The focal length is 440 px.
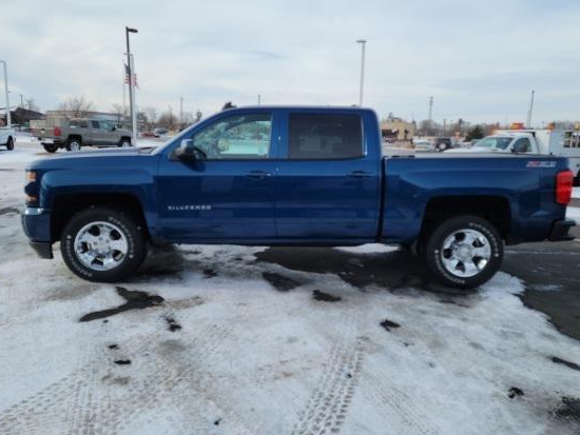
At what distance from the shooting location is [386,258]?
5848 millimetres

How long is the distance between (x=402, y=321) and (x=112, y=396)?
2331 millimetres

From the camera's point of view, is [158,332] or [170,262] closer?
[158,332]

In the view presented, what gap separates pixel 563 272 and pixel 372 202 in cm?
277

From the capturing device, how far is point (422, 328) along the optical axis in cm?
376

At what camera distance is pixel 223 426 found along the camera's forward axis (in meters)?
2.55

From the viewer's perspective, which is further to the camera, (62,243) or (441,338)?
(62,243)

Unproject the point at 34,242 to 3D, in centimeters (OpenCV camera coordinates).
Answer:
(-260, 25, 464)

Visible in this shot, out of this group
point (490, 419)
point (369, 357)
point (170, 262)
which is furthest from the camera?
point (170, 262)

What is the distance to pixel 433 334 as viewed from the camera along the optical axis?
144 inches

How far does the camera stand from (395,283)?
4838 millimetres

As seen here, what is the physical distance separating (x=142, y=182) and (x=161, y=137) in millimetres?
63502

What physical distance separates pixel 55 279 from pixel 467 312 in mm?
4226

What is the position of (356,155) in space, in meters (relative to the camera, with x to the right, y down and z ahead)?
(0.69, -0.64, 4.53)

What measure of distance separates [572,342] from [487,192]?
5.22 feet

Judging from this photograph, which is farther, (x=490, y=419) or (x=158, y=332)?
(x=158, y=332)

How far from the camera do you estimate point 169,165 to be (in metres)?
4.52

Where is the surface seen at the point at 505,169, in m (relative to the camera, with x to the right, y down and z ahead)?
(2.20, -0.50, 4.44)

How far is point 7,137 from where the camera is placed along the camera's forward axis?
25.4m

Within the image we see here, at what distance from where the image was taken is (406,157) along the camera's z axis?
15.0 feet

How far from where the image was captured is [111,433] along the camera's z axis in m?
2.50

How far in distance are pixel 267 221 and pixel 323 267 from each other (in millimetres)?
1181

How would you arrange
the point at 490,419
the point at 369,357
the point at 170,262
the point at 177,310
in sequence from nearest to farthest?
1. the point at 490,419
2. the point at 369,357
3. the point at 177,310
4. the point at 170,262
